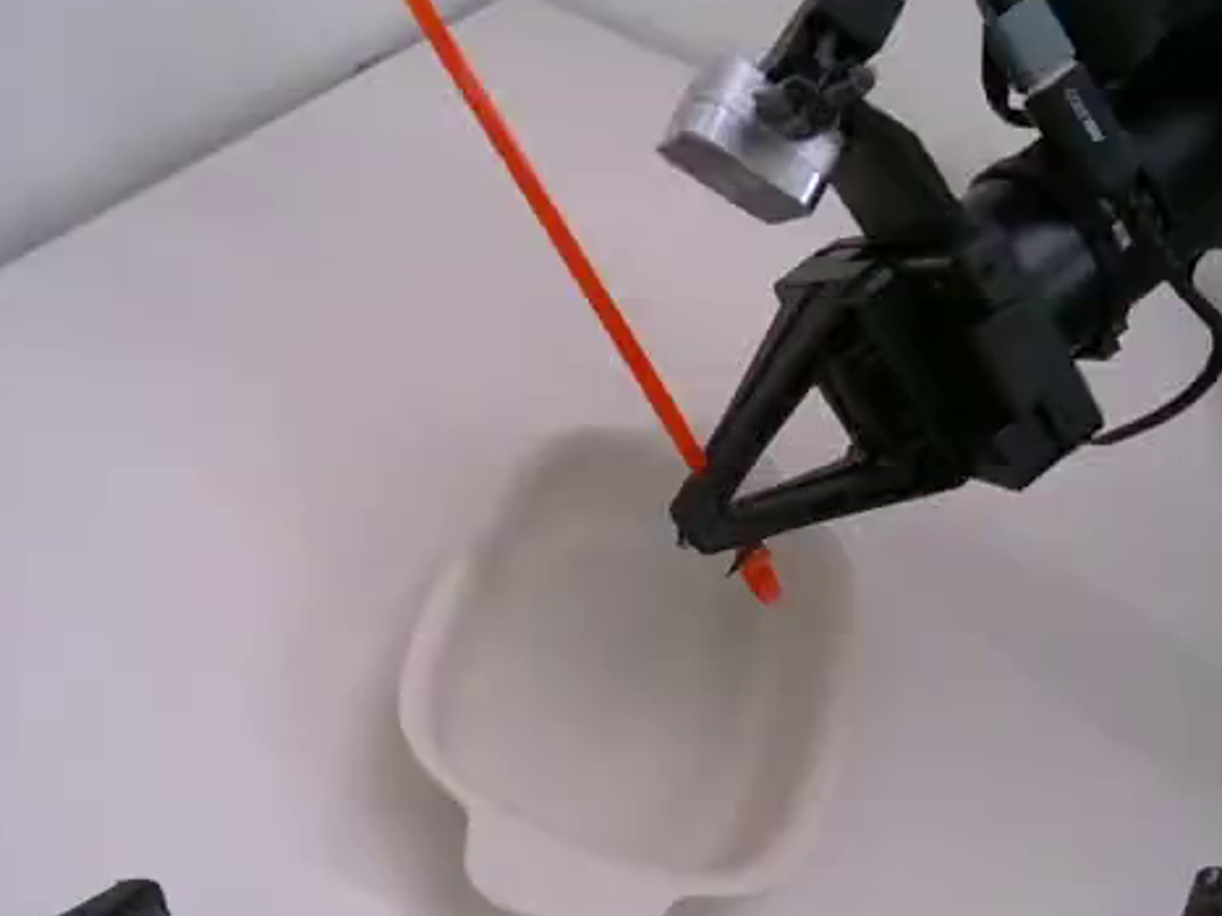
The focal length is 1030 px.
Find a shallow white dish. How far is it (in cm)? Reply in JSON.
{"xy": [613, 707], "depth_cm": 38.1}
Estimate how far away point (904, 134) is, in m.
0.26
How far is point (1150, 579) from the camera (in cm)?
55.4
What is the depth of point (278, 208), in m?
0.54
